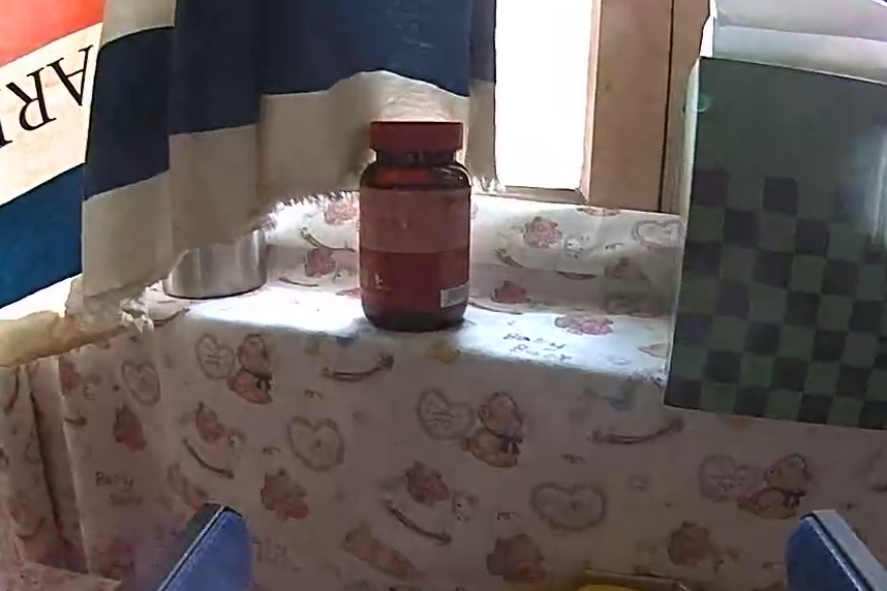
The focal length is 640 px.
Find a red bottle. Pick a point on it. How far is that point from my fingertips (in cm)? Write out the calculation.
Where the fingertips would meet: pixel (511, 491), depth ~ 13.1 cm
Red bottle: pixel (416, 193), depth ~ 28.8 cm
Forward = object depth - fingertip depth = 28.8 - 13.1 = 15.7 cm
Right of the fingertips ~ -4.5 cm
Down from the fingertips ~ -9.6 cm
Straight-line distance = sqrt(forward**2 + right**2 + down**2) = sqrt(15.7**2 + (-4.5)**2 + (-9.6)**2) = 18.9 cm
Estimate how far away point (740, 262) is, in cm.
21.6
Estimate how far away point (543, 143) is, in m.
0.43
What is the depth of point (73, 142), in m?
0.30
